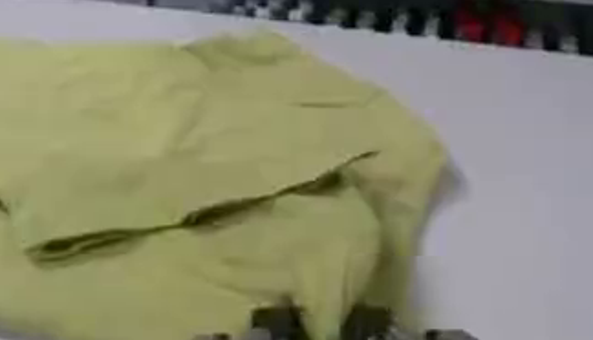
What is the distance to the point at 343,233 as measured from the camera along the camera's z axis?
277 millimetres

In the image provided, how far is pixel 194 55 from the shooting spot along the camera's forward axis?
475 mm

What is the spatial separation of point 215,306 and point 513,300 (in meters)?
0.123

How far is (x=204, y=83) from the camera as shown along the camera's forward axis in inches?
17.13

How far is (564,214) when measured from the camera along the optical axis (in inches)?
12.18

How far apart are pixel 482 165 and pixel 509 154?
2.6 cm

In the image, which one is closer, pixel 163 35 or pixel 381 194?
pixel 381 194

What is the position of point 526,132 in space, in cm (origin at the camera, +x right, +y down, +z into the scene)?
(15.1, -2.4, 39.6)

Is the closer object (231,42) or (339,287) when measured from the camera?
(339,287)

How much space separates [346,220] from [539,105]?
8.95 inches

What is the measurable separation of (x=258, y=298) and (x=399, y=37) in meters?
0.377

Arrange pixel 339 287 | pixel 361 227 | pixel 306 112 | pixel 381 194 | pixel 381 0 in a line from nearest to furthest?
pixel 339 287
pixel 361 227
pixel 381 194
pixel 306 112
pixel 381 0

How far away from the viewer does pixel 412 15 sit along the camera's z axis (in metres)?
1.417

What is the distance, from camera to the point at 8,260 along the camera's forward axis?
25.6 centimetres

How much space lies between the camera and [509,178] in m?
0.340

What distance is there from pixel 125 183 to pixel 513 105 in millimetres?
282

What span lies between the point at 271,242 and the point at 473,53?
1.104 ft

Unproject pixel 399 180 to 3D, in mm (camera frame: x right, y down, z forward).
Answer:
(56, 6, 327)

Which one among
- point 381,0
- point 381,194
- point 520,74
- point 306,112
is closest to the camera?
point 381,194

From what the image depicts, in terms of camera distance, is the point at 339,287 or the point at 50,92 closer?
the point at 339,287

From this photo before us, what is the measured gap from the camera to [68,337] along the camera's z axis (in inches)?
8.64

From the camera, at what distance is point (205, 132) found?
37.0cm

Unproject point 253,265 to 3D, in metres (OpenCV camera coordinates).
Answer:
(-0.018, 0.041, 0.257)
